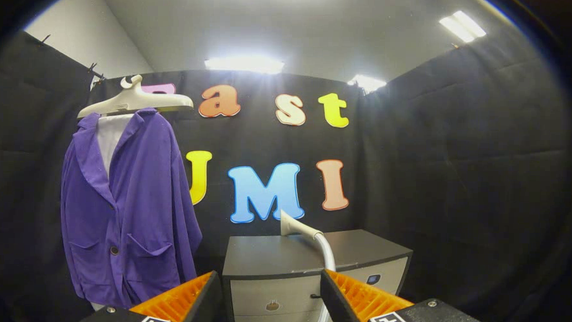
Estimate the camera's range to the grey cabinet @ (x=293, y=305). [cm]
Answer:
40.5 centimeters
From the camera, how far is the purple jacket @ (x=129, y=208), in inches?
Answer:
14.4 inches
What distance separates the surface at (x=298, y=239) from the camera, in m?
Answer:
0.647 meters
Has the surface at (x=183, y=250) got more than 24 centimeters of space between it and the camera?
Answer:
Yes
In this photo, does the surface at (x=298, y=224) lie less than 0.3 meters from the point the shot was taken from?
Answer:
No
